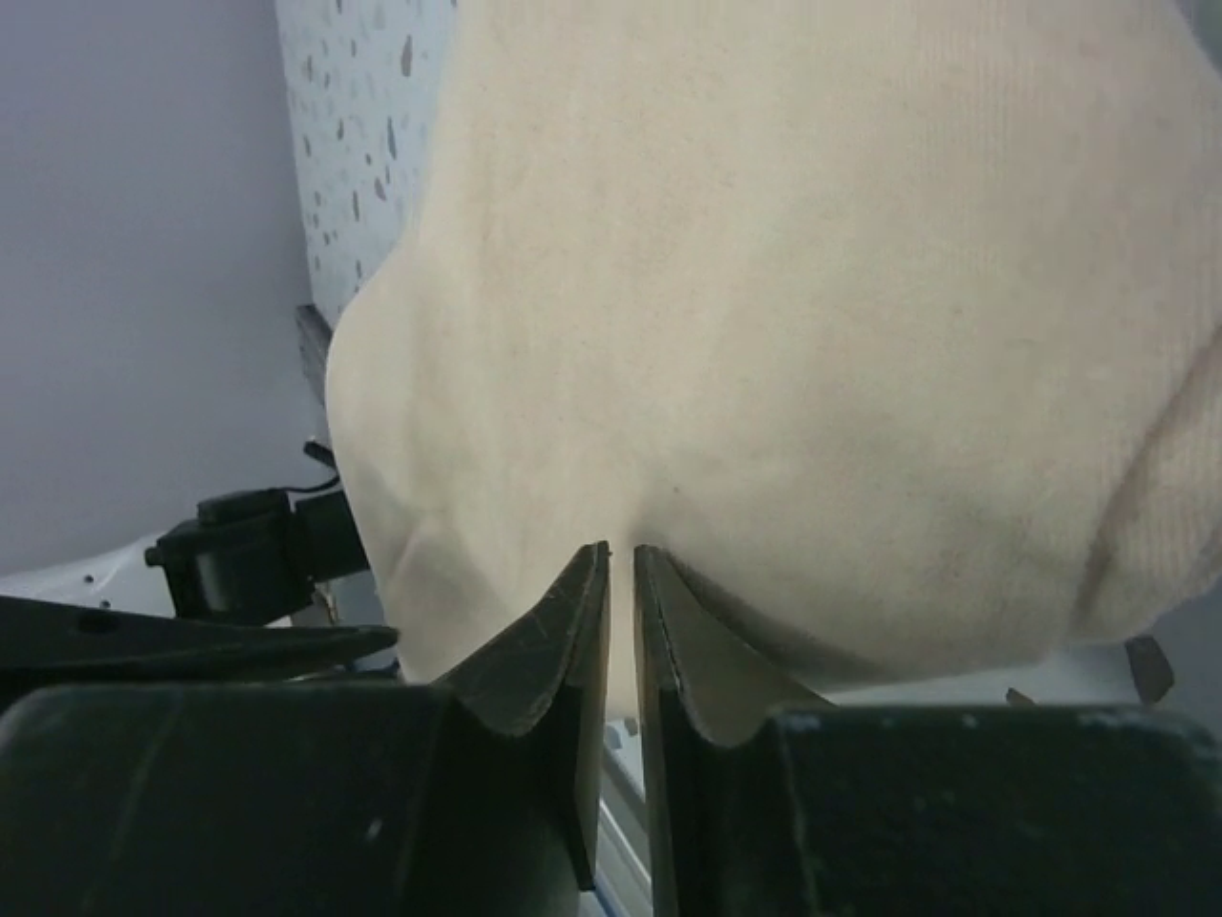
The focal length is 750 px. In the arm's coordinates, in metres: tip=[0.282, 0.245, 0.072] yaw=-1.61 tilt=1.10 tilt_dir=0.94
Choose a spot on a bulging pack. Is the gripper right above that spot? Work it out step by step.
Bulging pack: pixel (821, 323)
Spot straight below the gripper: (625, 558)
Gap right in the image: about 0.040 m
Gap up in the image: about 0.052 m
Image right, in the arm's axes = (cos(yaw), sin(yaw)) = (cos(-1.61), sin(-1.61)) = (-0.039, -0.999)
Image up, in the arm's axes = (-sin(yaw), cos(yaw)) = (0.999, -0.039)
Move = gap right * image right + gap up * image up = 0.040 * (-0.039, -0.999) + 0.052 * (0.999, -0.039) = (0.050, -0.042) m
Goal = tip + move = (0.282, 0.245) + (0.050, -0.042) = (0.332, 0.203) m
Length of the move = sqrt(0.050^2 + (-0.042)^2) = 0.065 m
Lined up (within 0.02 m)? 0.065 >= 0.02, so no
